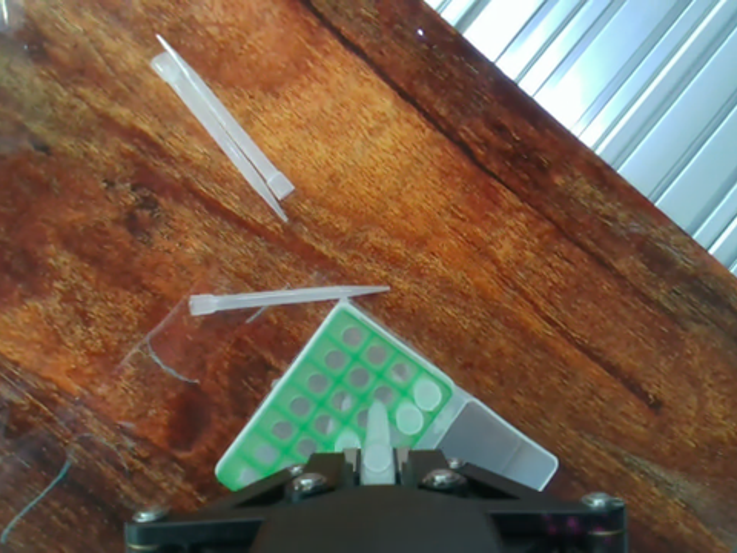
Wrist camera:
(1) Say the depth of pixel column 344, row 351. Answer in millimeters.
Solution: I'd say 404 millimeters.
(2) Depth to pixel column 88, row 194, please. Answer in millimeters.
Solution: I'd say 525 millimeters.
(3) Depth to pixel column 690, row 37, please. Answer in millimeters.
Solution: Depth: 540 millimeters.
(4) distance from camera to pixel column 134, row 430 (millimeters)?
Solution: It's about 534 millimeters away.
(5) What depth does the camera see pixel column 321, row 364 at (millimeters)?
Solution: Depth: 404 millimeters.
(6) Estimate the real-world distance between pixel column 321, row 364 and pixel column 114, row 364. Answer in millimeters.
Solution: Just about 208 millimeters.
(7) Report the point-to-point distance between pixel column 344, row 351 and pixel column 383, row 334. Answer in millimeters.
Solution: Estimated: 24 millimeters.
